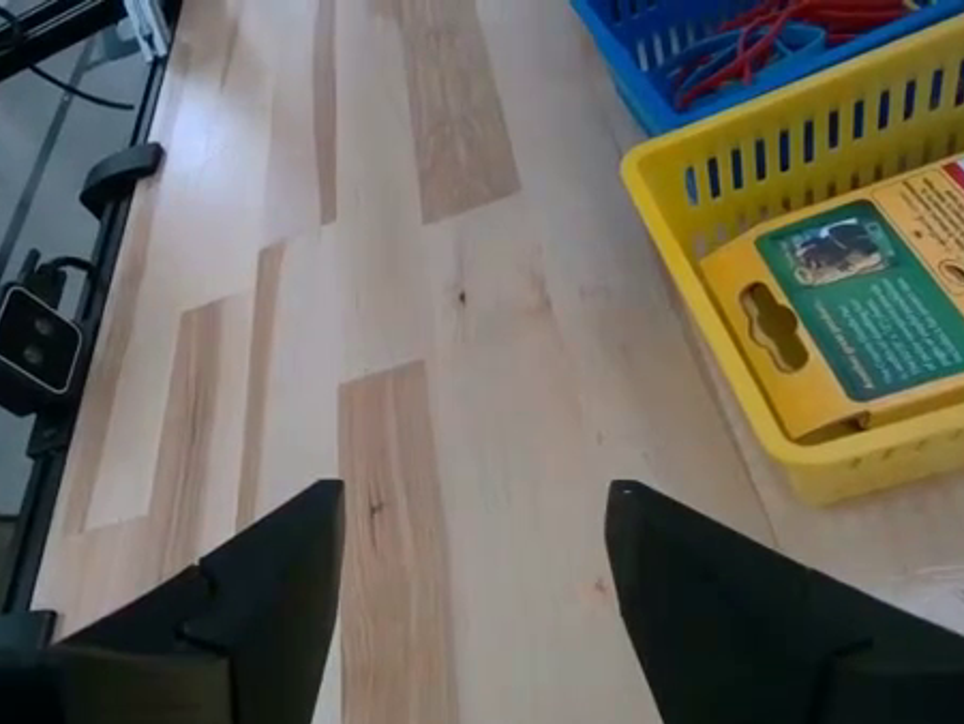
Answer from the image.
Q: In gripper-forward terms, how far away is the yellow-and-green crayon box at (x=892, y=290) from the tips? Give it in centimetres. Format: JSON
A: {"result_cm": 9.2}
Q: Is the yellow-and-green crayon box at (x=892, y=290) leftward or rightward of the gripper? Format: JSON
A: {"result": "right"}
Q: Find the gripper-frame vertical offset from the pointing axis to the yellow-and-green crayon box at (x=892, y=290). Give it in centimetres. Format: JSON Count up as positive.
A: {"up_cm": 1.4}
